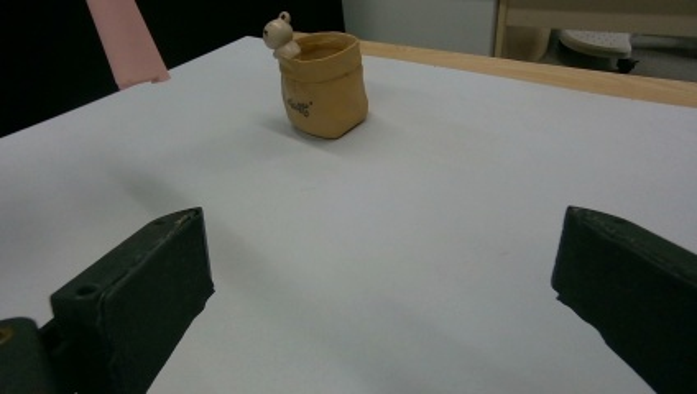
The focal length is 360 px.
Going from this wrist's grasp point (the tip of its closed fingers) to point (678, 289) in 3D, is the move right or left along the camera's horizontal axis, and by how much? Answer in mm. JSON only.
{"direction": "right", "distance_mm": 50}

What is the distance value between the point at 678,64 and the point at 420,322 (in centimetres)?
199.9

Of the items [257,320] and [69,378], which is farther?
[257,320]

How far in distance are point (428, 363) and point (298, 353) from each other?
65 millimetres

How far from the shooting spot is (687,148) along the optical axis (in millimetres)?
254

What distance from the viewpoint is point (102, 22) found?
21.1 cm

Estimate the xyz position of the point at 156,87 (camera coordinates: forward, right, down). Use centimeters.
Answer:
(52.9, -28.4, -16.2)

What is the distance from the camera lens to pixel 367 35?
66.20 inches

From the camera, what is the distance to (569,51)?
1763 mm

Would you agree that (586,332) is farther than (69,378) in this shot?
Yes

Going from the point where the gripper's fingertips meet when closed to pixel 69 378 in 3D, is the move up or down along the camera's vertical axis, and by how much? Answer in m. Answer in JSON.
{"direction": "down", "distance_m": 0.023}

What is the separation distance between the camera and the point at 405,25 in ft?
5.046

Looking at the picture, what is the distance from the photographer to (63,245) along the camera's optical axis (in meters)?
0.282

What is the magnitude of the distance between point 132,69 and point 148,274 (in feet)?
0.657

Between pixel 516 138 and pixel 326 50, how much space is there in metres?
0.195

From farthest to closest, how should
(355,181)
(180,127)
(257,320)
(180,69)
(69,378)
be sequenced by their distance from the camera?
(180,69)
(180,127)
(355,181)
(257,320)
(69,378)

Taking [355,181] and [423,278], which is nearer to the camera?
[423,278]

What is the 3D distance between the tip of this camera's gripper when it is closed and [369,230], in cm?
13.2

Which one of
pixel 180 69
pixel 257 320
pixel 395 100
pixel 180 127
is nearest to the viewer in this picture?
pixel 257 320

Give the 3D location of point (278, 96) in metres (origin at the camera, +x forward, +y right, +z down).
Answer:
(0.437, -0.085, -0.123)

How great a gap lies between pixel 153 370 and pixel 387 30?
68.36 inches

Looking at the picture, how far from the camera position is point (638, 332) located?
72 millimetres

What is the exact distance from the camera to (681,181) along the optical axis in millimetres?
232

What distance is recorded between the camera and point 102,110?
49.3 cm

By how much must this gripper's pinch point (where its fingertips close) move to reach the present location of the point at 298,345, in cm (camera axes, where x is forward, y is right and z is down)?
(7.5, -3.5, 7.2)

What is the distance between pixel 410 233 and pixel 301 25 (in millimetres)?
1197

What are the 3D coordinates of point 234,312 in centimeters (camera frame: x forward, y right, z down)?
(20.9, -6.7, 6.8)
